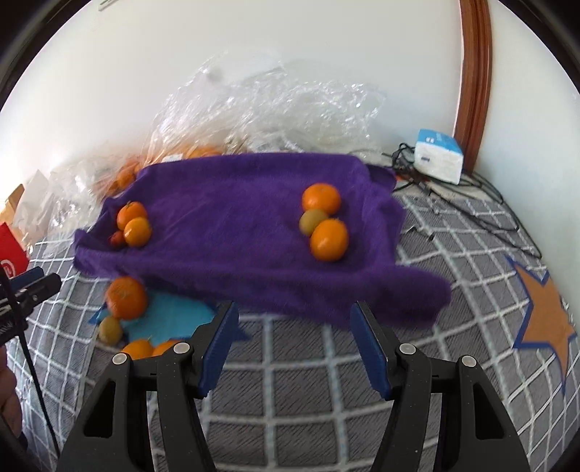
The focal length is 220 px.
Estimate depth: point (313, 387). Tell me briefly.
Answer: From the lens, point (313, 387) is about 12cm away.
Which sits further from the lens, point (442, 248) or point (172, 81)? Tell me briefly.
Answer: Between point (172, 81) and point (442, 248), the more distant from the lens is point (172, 81).
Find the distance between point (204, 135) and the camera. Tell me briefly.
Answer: The distance between the lens and point (204, 135) is 35cm.
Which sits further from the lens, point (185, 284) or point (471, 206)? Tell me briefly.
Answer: When point (471, 206) and point (185, 284) are compared by camera distance, the farther is point (471, 206).
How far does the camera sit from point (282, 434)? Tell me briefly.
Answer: Relative to the camera, point (282, 434) sits at a depth of 10cm.
